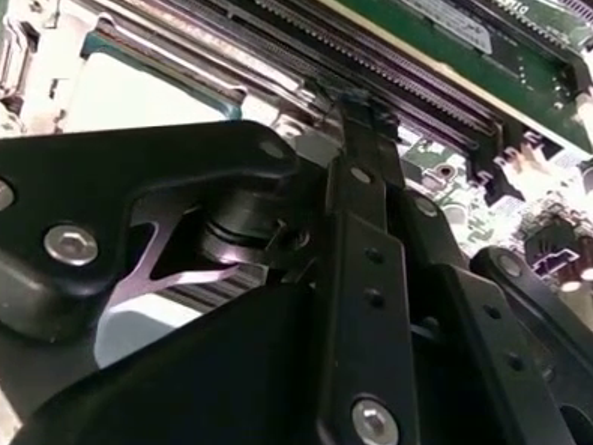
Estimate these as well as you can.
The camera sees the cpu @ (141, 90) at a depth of 0.15 m.
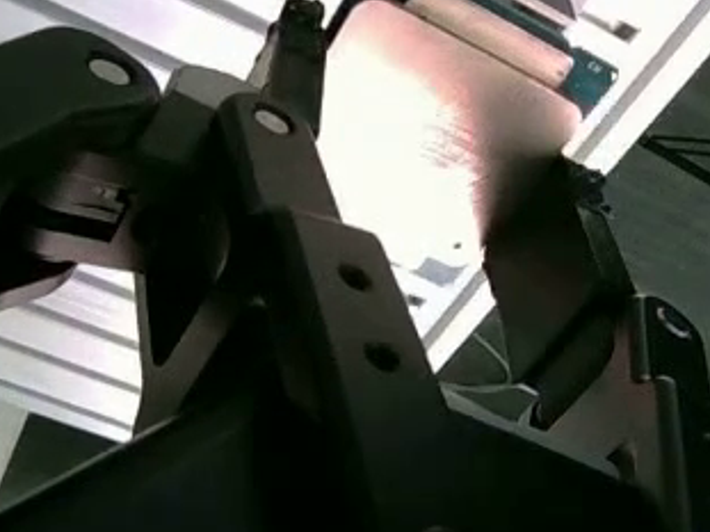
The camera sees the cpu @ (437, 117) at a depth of 0.14 m.
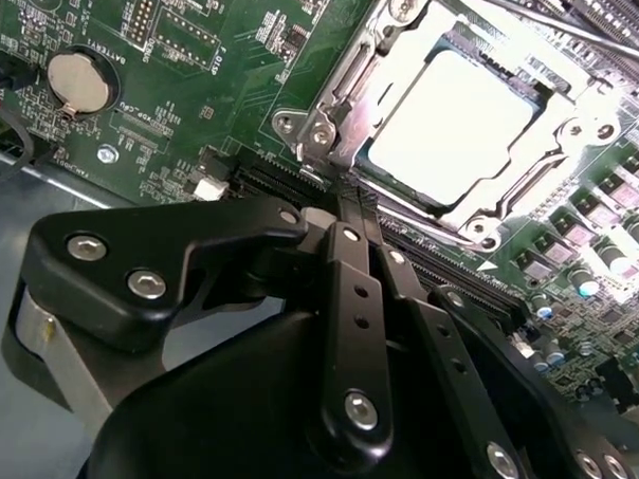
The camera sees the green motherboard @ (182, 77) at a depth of 0.14 m.
